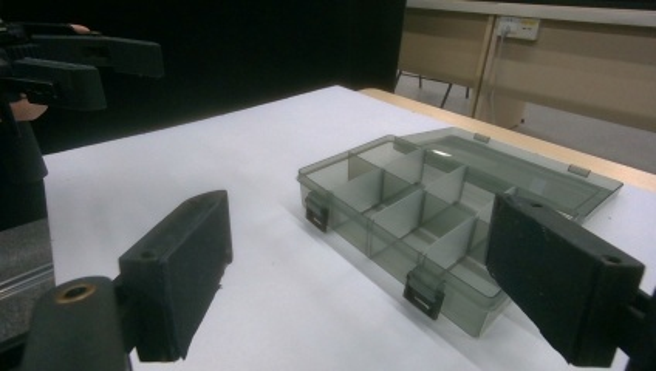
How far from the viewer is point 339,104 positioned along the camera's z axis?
0.579 m

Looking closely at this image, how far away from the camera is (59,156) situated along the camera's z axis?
42.7cm

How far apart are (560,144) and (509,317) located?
6.546 ft

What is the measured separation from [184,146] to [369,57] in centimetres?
102.4

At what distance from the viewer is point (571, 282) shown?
0.198 feet

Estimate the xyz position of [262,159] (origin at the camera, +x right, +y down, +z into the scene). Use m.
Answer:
(-0.081, -0.032, 0.419)

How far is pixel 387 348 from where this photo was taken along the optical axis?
0.680 feet

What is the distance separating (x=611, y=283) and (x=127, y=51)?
305 millimetres

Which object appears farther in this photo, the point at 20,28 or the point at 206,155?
the point at 206,155

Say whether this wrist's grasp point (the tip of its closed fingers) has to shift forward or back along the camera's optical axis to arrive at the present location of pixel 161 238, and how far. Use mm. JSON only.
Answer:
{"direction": "back", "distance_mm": 52}

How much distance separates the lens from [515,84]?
1548 mm

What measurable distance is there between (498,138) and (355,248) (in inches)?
13.69

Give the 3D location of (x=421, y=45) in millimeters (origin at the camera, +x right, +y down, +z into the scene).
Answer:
(515, -766, 1834)

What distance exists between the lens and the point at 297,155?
1.405 ft

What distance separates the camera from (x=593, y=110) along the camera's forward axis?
4.462ft

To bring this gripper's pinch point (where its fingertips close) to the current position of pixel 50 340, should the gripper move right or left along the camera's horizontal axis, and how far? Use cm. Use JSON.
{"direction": "left", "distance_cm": 4.2}

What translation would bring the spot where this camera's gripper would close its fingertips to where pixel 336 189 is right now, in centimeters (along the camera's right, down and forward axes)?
(-0.1, -0.3, 17.4)

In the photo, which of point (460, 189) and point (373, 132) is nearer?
point (460, 189)

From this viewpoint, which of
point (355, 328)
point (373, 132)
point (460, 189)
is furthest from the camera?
point (373, 132)

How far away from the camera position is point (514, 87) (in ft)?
5.124

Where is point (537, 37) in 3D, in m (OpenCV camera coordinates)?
(0.884, -0.621, 1.402)

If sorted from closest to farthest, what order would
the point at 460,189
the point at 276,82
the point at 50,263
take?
1. the point at 460,189
2. the point at 276,82
3. the point at 50,263

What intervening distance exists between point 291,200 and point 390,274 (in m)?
0.134

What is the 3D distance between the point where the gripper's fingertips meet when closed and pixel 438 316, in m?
0.145

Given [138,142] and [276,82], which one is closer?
[138,142]

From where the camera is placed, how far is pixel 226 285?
0.251 m

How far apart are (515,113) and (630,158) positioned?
591 mm
